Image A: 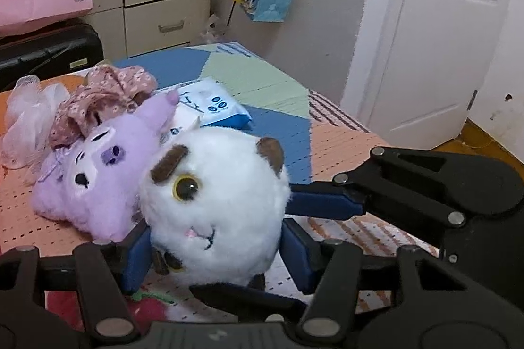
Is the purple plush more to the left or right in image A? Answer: Left
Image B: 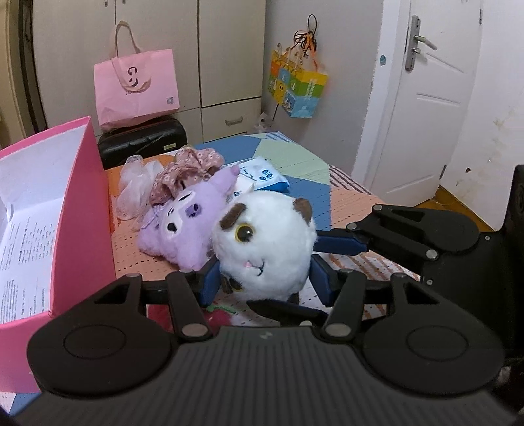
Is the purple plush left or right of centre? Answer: Left
